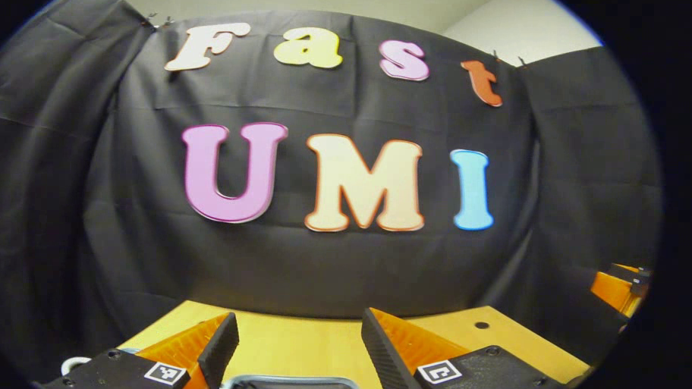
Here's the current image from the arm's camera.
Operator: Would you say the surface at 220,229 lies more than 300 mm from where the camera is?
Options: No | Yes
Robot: Yes
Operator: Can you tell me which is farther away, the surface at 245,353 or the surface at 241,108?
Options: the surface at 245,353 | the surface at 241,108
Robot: the surface at 241,108
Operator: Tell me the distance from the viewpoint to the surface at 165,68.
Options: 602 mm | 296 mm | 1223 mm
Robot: 602 mm
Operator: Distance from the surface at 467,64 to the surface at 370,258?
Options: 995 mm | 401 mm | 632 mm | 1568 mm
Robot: 995 mm
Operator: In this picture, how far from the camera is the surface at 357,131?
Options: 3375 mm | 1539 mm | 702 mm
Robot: 702 mm
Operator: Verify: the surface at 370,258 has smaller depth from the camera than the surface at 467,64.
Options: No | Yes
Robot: Yes
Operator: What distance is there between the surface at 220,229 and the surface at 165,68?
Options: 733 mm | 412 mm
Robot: 733 mm
